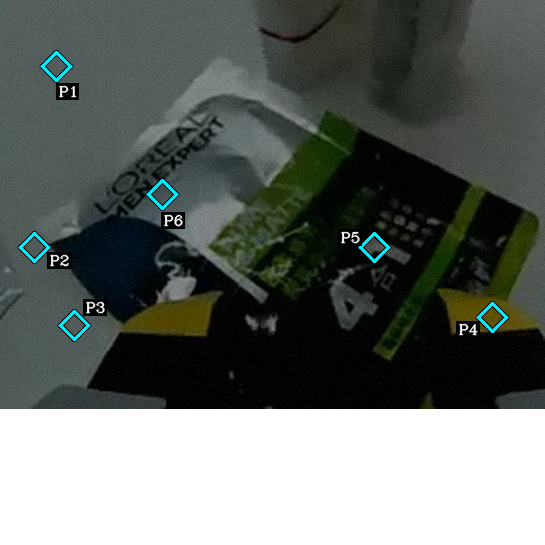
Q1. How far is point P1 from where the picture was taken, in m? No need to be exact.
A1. 0.22

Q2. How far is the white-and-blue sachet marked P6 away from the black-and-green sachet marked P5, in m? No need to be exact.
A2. 0.08

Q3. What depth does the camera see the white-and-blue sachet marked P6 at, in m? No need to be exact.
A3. 0.16

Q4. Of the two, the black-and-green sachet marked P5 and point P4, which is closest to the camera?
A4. point P4

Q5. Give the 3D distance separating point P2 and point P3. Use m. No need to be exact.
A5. 0.04

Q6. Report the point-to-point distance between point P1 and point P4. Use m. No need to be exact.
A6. 0.25

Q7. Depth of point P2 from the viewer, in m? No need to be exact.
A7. 0.16

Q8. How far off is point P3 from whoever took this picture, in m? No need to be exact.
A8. 0.14

